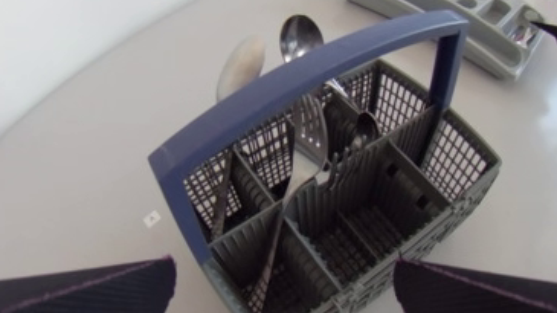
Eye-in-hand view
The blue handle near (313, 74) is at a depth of 15 centimetres.
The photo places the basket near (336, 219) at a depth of 30 centimetres.
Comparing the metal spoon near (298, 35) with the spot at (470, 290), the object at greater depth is the metal spoon near (298, 35).
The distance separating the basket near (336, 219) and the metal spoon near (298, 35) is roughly 16 centimetres.
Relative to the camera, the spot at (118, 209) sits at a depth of 37 centimetres.
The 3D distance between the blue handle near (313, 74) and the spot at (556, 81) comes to 54 centimetres.
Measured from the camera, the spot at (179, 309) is 30 centimetres away.
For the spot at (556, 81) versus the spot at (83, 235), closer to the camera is the spot at (83, 235).
